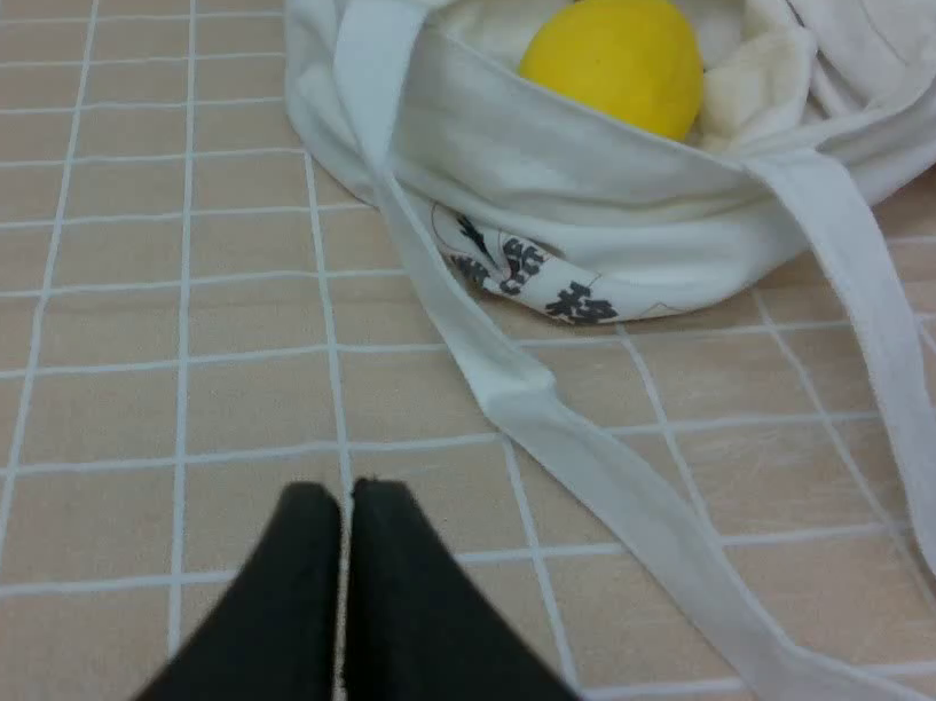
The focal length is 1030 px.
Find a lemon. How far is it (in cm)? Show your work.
Pixel: (611, 55)
Opposite edges: (549, 20), (704, 85)
Span in pixels = sqrt((704 - 549)^2 + (85 - 20)^2) = 168 px
Physical span: about 5.9 cm
Depth = focal length * physical span / span in pixels = 1030 * 5.9 / 168 = 36.2 cm
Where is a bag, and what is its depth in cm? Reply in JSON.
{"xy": [611, 223], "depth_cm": 31.7}
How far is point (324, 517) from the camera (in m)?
0.104
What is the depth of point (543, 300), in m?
0.327
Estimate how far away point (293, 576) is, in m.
0.092
